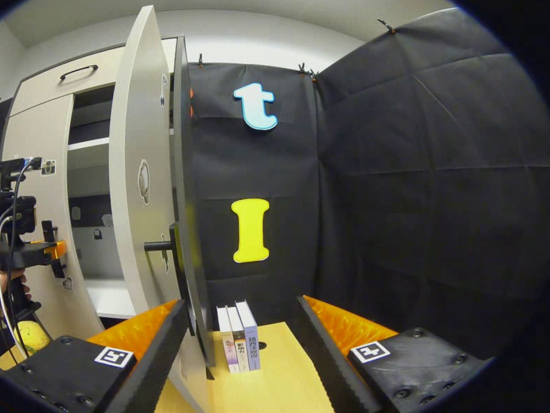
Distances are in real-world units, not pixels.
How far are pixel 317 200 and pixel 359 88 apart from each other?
0.636 m

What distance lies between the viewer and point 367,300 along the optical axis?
2.618 ft

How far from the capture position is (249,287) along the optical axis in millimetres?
991

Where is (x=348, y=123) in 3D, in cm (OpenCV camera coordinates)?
(33.5, -40.4, 87.5)

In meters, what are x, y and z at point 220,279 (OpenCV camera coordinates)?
(-0.238, 0.378, 0.937)

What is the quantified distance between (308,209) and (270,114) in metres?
0.561

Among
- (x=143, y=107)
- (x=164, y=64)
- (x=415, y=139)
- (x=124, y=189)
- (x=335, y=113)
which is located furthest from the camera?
(x=335, y=113)

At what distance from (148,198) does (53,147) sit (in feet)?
1.214

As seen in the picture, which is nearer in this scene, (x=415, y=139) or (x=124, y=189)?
(x=124, y=189)

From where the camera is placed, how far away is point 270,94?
3.210ft

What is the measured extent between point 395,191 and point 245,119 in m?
0.714

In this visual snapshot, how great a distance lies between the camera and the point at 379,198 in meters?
0.761

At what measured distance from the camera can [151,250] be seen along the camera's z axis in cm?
18.8

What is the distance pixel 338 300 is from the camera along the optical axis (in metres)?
0.977

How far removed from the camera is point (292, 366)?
0.553 metres

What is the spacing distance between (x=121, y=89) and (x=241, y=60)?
113.2 centimetres

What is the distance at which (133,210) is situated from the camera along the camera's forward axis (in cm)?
16.7

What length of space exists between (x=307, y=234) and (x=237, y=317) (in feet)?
2.039

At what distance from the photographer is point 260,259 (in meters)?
1.006

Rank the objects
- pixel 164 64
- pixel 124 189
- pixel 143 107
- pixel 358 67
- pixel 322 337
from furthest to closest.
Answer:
pixel 358 67, pixel 164 64, pixel 143 107, pixel 124 189, pixel 322 337

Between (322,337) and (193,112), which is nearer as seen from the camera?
(322,337)

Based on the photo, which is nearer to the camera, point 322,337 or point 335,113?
point 322,337

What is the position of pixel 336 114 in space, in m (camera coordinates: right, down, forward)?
(0.304, -0.481, 0.943)
